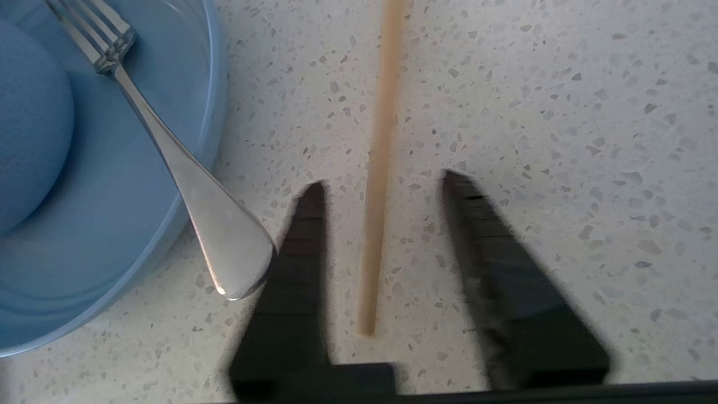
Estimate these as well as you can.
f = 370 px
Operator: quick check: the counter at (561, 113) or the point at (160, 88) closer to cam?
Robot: the counter at (561, 113)
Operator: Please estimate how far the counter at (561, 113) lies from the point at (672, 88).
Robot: 3.1 cm
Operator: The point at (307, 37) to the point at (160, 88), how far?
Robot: 7.7 cm
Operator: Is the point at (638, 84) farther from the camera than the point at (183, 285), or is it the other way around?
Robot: the point at (183, 285)
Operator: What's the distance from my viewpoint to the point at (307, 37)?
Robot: 16.0 cm
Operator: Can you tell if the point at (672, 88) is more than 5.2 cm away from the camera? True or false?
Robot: true
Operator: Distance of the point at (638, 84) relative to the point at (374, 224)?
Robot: 9.6 cm
